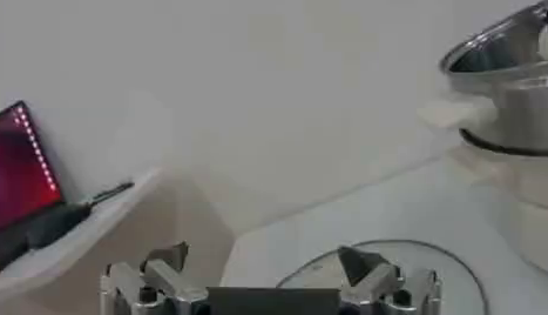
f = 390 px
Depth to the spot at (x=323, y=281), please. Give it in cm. 55.4 cm, roughly.
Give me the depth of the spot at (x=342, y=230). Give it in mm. About 660 mm from the camera.
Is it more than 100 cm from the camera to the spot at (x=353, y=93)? no
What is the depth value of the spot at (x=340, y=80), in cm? Estimated at 70.6 cm.
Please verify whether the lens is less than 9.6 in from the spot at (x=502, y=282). no
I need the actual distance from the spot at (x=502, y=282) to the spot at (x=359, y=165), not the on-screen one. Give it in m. I get 0.363 m.
